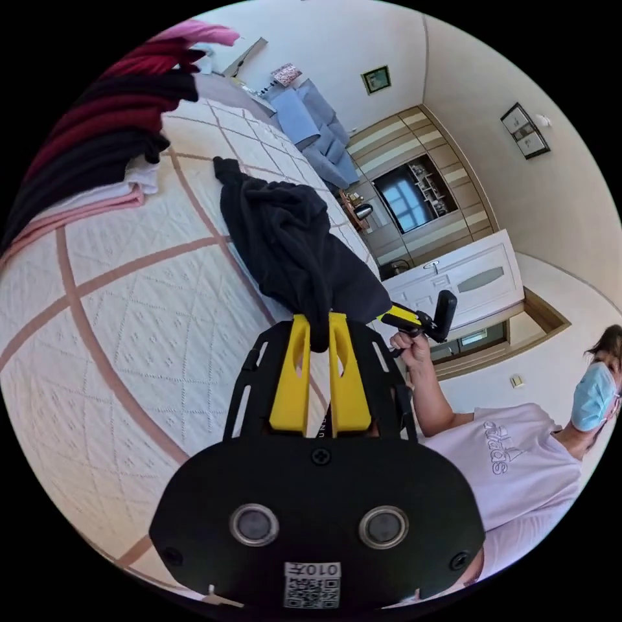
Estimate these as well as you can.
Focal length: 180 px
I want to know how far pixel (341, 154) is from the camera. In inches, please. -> Roughly 95.8 inches.
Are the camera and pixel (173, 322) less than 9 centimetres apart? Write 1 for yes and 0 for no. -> 0
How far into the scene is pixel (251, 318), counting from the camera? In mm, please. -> It's 218 millimetres away.
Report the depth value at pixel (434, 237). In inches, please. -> Pixel (434, 237) sits about 117.0 inches away.
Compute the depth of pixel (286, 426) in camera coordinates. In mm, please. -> The depth is 61 millimetres.
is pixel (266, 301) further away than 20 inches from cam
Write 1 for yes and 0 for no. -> 0
